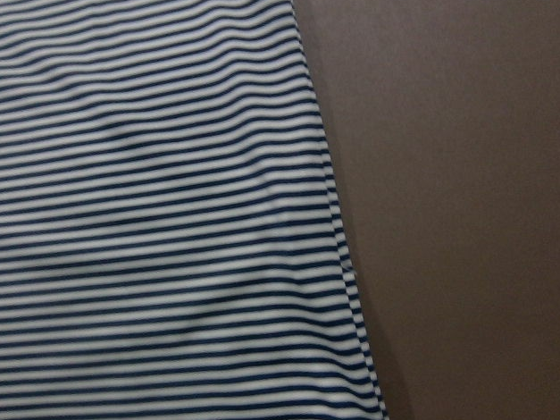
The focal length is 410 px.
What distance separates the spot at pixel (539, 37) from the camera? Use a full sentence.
The spot at pixel (539, 37) appears at a camera distance of 193 millimeters.

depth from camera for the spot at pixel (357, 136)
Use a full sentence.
Relative to the camera, the spot at pixel (357, 136) sits at a depth of 199 millimeters.

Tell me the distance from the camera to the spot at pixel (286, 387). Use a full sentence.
The camera's distance to the spot at pixel (286, 387) comes out to 188 millimeters.

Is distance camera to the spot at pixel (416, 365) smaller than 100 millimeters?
No

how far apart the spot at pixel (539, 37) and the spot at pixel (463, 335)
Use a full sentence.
distance from the spot at pixel (539, 37) to the spot at pixel (463, 335) is roughly 143 millimeters

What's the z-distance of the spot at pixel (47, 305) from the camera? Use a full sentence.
The spot at pixel (47, 305) sits 209 millimeters from the camera.

